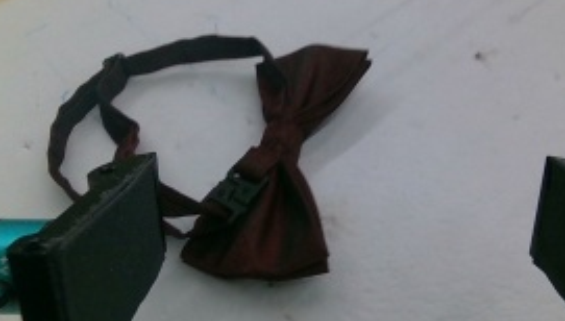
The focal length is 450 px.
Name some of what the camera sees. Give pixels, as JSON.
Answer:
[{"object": "bow tie", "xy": [278, 182]}]

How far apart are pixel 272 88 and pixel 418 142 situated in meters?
0.072

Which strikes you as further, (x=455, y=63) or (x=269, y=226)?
(x=455, y=63)

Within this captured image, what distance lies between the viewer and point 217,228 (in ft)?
0.553

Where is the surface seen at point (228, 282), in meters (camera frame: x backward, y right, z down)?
(-0.172, -0.020, 0.046)

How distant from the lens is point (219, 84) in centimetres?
23.8

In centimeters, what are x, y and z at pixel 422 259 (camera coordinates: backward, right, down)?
(-17.1, 5.3, 3.8)

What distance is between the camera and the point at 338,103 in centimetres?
20.5

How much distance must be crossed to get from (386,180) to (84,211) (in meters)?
0.143

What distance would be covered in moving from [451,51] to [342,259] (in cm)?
13.5

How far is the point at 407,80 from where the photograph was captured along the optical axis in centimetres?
22.8

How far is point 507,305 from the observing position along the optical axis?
0.518 feet

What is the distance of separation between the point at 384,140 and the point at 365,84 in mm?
38

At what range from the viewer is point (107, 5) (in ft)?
0.950

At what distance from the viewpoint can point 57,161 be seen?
206mm

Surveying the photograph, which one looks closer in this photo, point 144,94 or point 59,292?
point 59,292

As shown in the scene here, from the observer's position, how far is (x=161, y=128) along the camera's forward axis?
22.2 cm

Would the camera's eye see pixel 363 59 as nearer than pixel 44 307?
No
